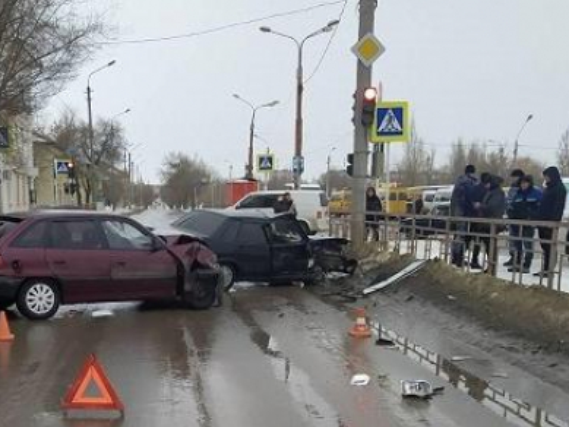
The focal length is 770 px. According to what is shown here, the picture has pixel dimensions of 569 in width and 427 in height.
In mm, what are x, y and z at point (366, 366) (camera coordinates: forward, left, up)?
(8563, -878, -1679)

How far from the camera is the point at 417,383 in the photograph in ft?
24.3

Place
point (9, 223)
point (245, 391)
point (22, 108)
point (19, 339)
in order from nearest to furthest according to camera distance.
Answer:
point (245, 391)
point (19, 339)
point (9, 223)
point (22, 108)

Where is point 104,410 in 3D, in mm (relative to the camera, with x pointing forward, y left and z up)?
(6181, 1486, -1632)

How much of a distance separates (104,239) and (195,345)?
3148mm

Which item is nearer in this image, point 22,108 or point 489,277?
point 489,277

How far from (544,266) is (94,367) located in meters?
7.75

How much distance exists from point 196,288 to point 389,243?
636cm

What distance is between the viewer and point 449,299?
12566mm

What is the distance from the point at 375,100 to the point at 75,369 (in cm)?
1082

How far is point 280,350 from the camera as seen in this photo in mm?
9282

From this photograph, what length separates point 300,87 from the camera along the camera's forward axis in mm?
33522

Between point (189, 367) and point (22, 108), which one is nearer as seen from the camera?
point (189, 367)

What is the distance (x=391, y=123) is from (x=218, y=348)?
29.3 ft

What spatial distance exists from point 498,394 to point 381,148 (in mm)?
11906

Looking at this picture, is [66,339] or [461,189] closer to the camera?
[66,339]

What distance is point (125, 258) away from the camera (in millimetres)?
11815

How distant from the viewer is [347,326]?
11.3 metres

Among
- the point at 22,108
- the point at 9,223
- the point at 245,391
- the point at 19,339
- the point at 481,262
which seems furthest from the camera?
the point at 22,108

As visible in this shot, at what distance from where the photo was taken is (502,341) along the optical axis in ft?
32.8

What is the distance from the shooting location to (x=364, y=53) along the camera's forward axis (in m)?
17.3

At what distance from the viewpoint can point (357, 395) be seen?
724cm

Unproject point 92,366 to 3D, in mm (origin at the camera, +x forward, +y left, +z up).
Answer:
(6349, 1625, -1300)
